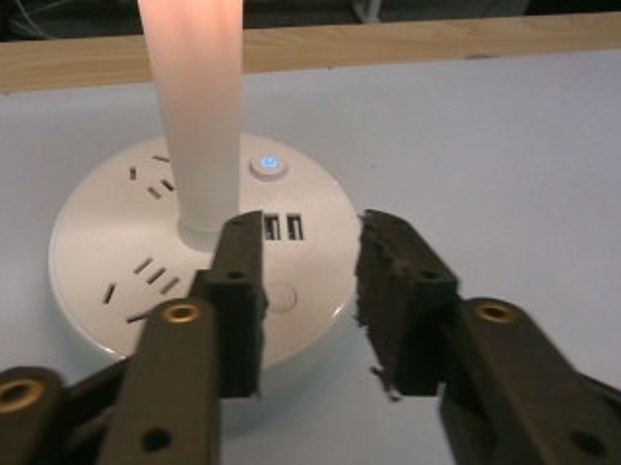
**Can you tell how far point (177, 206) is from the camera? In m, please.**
0.160m.

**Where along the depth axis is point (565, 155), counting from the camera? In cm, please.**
26.2cm.

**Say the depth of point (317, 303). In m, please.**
0.145m.

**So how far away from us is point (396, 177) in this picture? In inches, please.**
9.1in.

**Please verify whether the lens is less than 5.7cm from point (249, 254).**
No.

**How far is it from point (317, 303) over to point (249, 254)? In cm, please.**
6.3cm.

